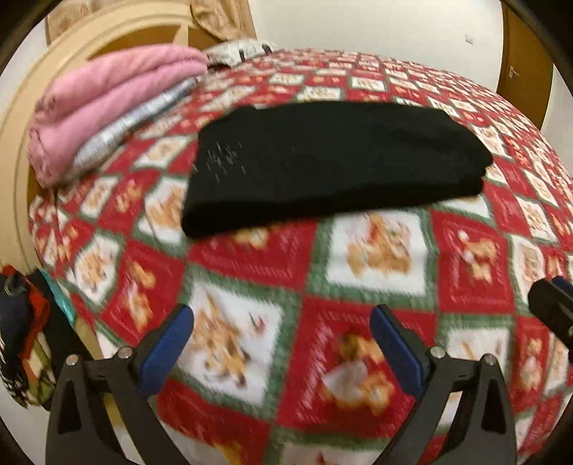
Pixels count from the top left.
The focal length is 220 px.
**Is point (391, 389) further back in the scene than the quilt at pixel (380, 247)? True or false?**
False

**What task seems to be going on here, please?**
Folding a piece of clothing

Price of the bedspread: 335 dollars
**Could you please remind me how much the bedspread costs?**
The bedspread costs 335 dollars.

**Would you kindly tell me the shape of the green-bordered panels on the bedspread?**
Roughly square

**How far away from the viewer does point (142, 145) sit?**
Approx. 0.304 m

**Which one is deeper in the image, point (380, 360) or point (407, 150)?**
Point (407, 150)

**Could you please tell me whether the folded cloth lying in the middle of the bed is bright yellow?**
No, the folded cloth in the middle of the bed is black.

**If I'm looking through this camera, how far away is point (350, 154)?**
Approx. 0.167 m

